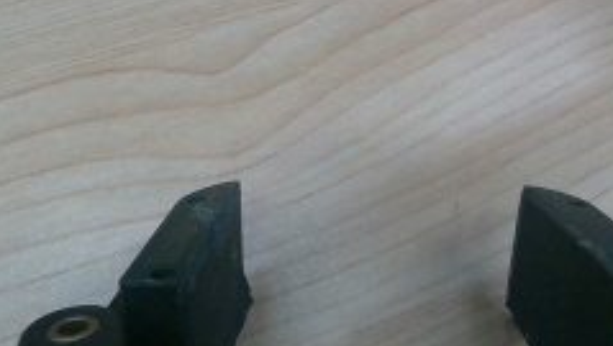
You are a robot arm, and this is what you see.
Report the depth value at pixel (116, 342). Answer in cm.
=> 6.4 cm or so.
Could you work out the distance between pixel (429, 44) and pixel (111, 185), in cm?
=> Roughly 8.4 cm in a straight line.
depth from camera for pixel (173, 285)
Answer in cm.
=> 6.8 cm.
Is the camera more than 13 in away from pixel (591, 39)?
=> No.
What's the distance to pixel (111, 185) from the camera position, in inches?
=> About 4.9 in from the camera.
